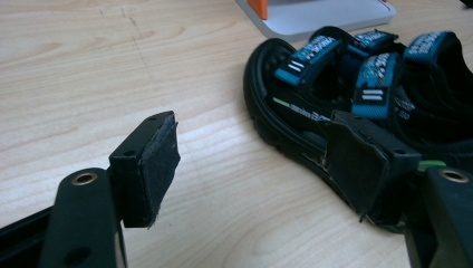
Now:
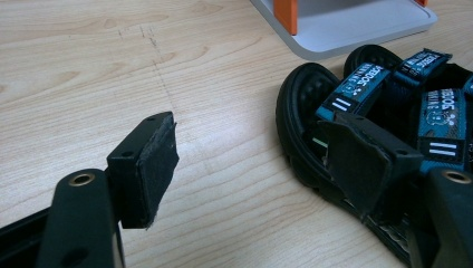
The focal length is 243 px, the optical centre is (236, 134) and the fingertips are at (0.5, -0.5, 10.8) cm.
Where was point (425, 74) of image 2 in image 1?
[372, 46]
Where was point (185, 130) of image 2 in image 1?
[160, 96]
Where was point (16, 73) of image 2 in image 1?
out of view
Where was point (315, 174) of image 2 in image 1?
[276, 132]
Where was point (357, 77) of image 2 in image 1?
[311, 45]
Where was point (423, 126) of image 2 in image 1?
[360, 79]
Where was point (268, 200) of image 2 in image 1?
[234, 156]
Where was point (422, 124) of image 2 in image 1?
[359, 78]
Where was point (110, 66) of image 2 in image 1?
[92, 40]
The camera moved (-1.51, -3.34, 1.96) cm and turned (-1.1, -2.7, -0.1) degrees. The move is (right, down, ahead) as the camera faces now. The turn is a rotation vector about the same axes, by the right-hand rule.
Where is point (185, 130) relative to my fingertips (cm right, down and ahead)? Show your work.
In image 1: (160, 96)
Lens distortion: small
With the camera's turn undone = (160, 96) rotated by (1.1, 2.7, 0.1) degrees = (172, 92)
Parallax in y = 92 - 130 = -38 px
Pixels from centre = 92 - 134 = -42 px
Depth = (focal length * move down - pixels from centre * move ahead) / parallax = (243 * (-3.34) - (-42) * 1.96) / (-38) = (-811.62 - (-82.32)) / (-38) = -729.3 / (-38) = 19.2 cm
Right of the camera = (x - centre x) * depth / focal length = (185 - 236) * 19.2 / 243 = -4.0 cm
Down from the camera = (y - centre y) * depth / focal length = (130 - 134) * 19.2 / 243 = -0.3 cm
From the fingertips = (right, down, depth) - fingertips = (-4.0, -0.3, 19.2) - (0.5, -0.5, 10.8) = (-4.5, 0.2, 8.4) cm
Would closing now pinch that exact spot? no
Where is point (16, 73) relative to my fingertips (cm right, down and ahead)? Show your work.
In image 1: out of view, so can't triangulate
Estimated depth ~ 18.9 cm
Right of the camera ~ -17.3 cm
Down from the camera ~ -4.8 cm
From the fingertips = (right, down, depth) - fingertips = (-17.3, -4.8, 18.9) - (0.5, -0.5, 10.8) = (-17.8, -4.3, 8.1) cm
Would closing now pinch that exact spot? no
